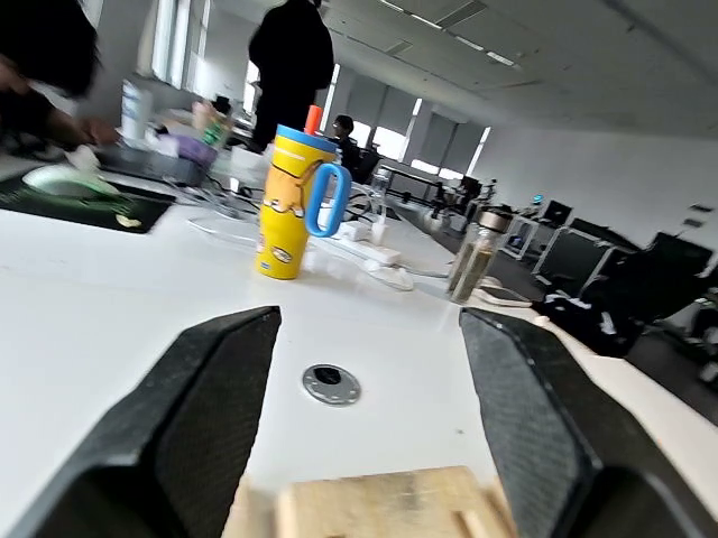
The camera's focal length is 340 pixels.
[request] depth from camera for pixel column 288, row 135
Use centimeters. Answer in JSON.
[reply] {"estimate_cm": 44.6}
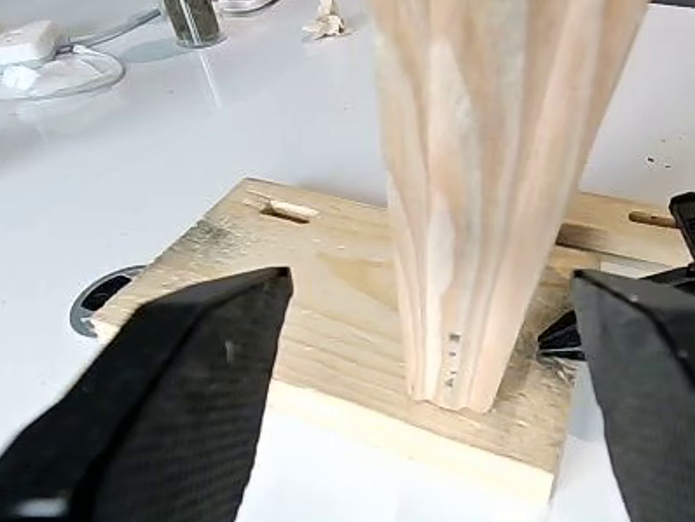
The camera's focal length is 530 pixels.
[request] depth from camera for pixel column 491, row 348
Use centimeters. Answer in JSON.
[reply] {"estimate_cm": 17.0}
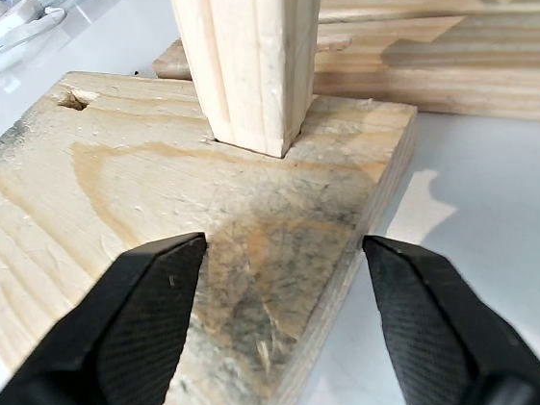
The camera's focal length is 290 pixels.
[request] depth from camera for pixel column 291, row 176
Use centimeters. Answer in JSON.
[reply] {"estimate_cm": 11.3}
